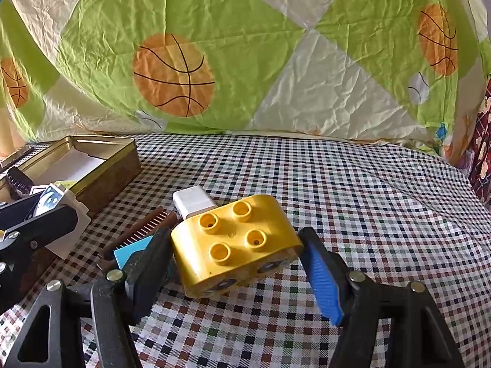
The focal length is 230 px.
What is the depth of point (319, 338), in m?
0.12
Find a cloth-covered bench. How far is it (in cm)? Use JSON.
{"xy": [360, 197], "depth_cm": 26.4}
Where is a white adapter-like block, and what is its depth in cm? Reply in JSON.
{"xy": [193, 199], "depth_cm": 23.7}
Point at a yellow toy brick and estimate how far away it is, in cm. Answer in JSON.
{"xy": [235, 245], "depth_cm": 9.0}
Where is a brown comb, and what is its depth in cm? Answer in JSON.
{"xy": [143, 227], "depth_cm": 21.0}
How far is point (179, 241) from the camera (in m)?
0.10
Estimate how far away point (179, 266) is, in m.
0.09
